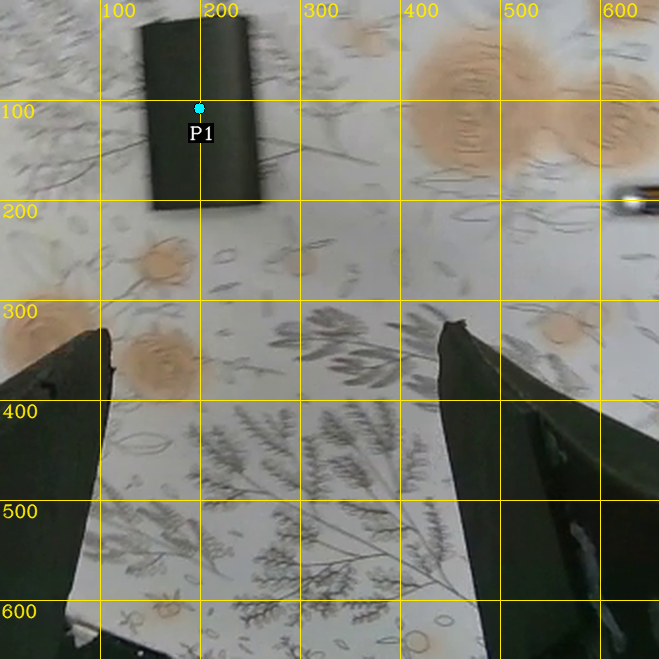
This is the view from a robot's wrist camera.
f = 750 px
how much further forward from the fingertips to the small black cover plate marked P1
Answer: 11cm
